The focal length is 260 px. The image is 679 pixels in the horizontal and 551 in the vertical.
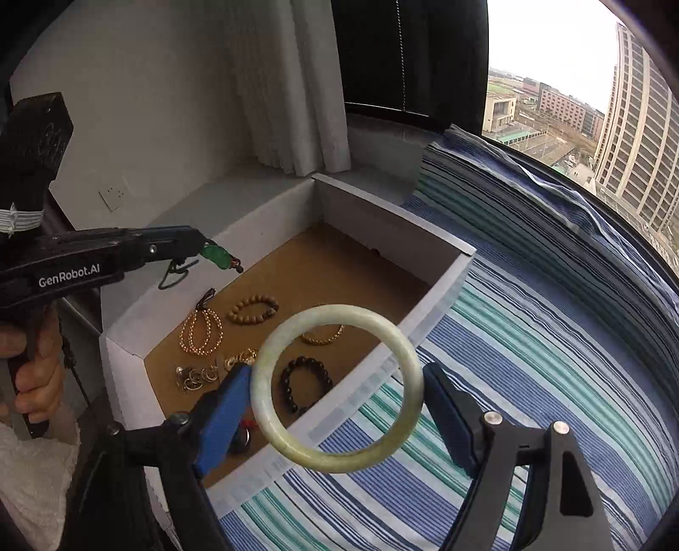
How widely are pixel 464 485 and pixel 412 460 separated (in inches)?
3.03

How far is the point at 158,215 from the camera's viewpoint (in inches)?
26.34

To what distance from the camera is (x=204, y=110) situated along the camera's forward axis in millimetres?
569

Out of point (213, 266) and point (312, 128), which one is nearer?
point (213, 266)

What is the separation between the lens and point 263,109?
549 millimetres

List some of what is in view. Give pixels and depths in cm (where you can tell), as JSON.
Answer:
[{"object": "bangle", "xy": [338, 388]}, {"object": "pendant", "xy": [214, 254], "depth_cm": 17.8}, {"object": "box", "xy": [425, 237], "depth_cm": 33.4}]

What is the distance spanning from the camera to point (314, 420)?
203 millimetres

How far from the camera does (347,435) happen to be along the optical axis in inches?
10.87

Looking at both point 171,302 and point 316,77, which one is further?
point 316,77

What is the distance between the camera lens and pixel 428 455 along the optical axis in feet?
0.812

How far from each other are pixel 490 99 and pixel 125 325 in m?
0.829

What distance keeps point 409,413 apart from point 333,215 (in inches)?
16.42

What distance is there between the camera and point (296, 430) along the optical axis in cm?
19.8

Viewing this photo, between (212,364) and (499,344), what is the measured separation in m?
0.420

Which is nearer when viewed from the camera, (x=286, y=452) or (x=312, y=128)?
(x=286, y=452)

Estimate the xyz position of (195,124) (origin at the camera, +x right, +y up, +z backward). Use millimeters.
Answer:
(-426, 506, -581)

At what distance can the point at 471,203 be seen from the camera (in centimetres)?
43.8

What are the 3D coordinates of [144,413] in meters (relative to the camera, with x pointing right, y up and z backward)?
(-0.264, -0.167, -0.257)
